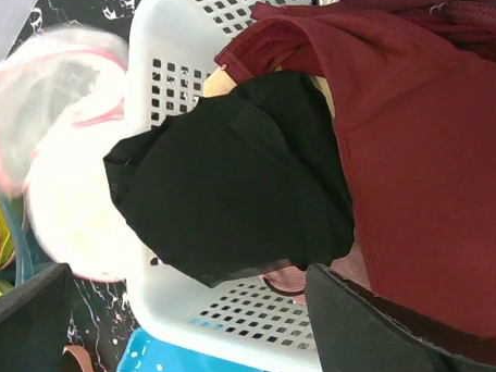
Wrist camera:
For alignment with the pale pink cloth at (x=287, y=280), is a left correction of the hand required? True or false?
False

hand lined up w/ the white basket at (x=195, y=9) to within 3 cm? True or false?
True

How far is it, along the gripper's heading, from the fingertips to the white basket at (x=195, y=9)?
Roughly 23.7 cm

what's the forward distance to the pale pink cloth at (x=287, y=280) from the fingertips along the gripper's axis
Roughly 6.5 cm

